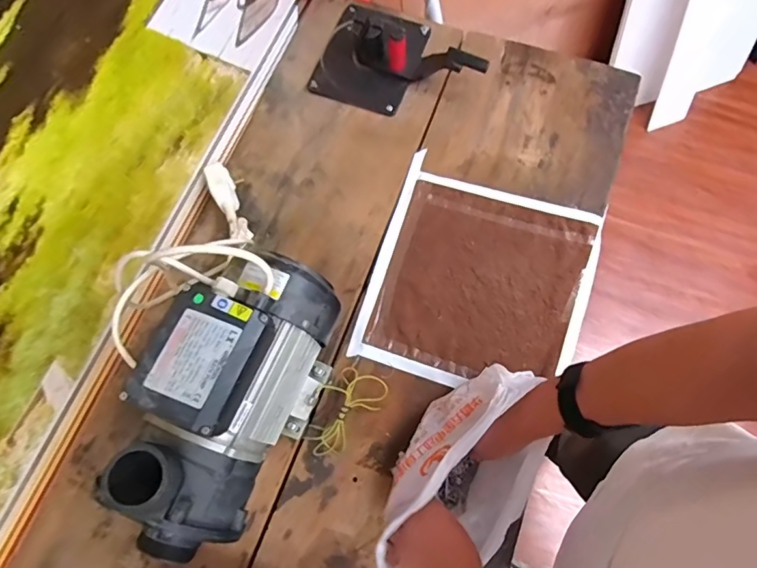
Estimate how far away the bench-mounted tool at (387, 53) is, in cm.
80.4
